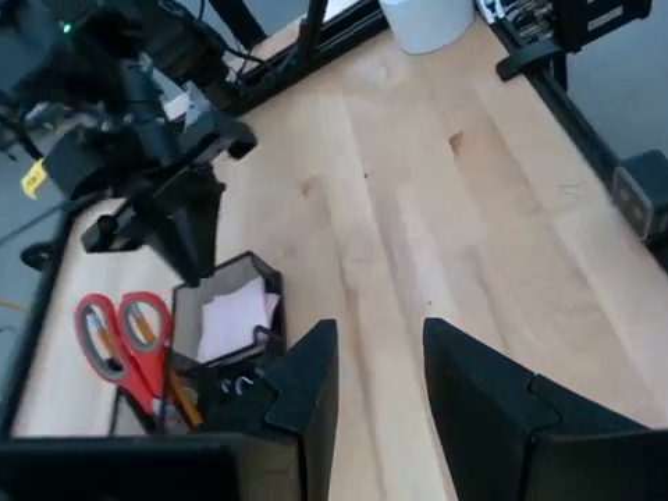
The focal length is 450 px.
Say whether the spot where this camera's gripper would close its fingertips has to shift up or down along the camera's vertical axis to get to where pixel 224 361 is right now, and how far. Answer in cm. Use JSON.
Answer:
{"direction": "down", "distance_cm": 8.0}

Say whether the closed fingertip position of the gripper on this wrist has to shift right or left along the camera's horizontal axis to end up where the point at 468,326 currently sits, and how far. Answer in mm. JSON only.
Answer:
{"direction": "right", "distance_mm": 93}

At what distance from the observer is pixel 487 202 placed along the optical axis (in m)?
0.394

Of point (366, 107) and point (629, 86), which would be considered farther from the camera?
point (629, 86)

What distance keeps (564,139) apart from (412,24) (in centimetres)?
23.2

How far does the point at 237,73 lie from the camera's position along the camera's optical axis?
0.713m

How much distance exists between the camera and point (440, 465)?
0.306 meters

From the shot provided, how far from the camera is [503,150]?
41.3 centimetres

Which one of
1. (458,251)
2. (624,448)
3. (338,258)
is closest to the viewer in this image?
(624,448)

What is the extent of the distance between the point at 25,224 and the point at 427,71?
139.68 inches

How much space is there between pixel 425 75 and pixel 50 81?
0.379 m

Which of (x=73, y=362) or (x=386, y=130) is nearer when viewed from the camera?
(x=386, y=130)

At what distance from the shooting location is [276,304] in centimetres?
44.5

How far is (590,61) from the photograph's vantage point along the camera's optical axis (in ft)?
4.901

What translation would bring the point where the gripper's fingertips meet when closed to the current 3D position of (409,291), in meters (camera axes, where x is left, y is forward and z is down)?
(-0.055, 0.277, 0.015)

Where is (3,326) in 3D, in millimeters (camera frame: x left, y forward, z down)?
(1940, 2618, 445)

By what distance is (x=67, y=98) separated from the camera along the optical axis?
331 millimetres

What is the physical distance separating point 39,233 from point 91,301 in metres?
3.240

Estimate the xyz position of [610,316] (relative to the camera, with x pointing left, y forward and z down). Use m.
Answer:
(-0.186, 0.300, 0.044)

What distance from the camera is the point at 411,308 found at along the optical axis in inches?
14.88

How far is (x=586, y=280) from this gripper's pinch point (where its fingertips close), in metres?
0.271

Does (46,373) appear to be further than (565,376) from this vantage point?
Yes

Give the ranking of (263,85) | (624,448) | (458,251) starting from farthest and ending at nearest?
(263,85), (458,251), (624,448)

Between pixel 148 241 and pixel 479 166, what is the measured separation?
299 mm

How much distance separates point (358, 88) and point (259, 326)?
1.094 feet

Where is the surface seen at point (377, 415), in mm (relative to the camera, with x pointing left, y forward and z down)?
(-34, 345, 127)

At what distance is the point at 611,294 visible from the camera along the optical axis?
12.07 inches
